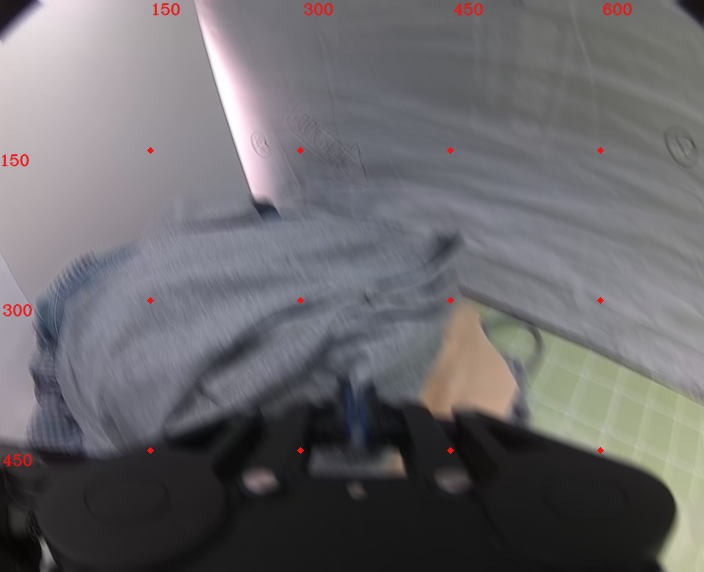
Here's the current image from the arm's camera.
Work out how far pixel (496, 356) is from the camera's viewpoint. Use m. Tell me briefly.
Roughly 0.232m from the viewpoint.

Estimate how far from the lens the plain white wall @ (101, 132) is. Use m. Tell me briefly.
Depth: 0.279m.

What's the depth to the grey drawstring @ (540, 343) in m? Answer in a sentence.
I'd estimate 0.275m.

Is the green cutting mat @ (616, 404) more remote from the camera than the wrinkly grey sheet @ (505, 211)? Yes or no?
No.

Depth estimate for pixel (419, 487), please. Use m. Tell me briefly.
About 0.055m from the camera.

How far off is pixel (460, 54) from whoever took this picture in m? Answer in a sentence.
It's about 0.215m away.

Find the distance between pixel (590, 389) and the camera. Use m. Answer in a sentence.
Pixel (590, 389) sits about 0.231m away.

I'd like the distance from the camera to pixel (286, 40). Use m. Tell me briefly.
0.296m, roughly.

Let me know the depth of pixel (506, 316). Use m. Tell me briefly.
Roughly 0.309m from the viewpoint.

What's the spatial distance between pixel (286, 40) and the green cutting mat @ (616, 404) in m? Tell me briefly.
About 0.520m.

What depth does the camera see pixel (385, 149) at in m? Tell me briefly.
Around 0.355m.

